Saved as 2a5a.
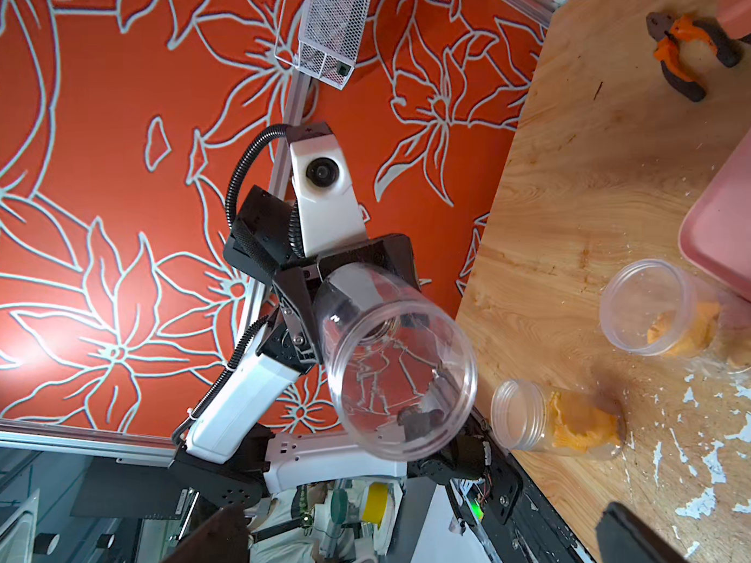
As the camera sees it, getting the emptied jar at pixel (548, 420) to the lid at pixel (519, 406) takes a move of 3 centimetres to the left, 1 centimetre up and 0 centimetres forward.
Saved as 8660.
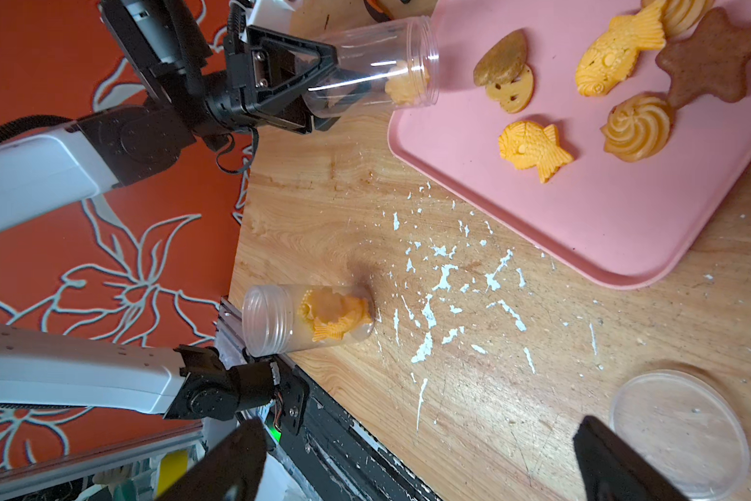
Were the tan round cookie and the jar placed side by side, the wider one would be the jar.
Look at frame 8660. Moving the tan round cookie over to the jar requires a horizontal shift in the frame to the left.
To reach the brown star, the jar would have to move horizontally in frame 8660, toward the right.
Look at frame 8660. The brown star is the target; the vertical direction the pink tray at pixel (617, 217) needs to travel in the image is up.
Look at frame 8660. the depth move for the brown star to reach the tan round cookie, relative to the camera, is farther
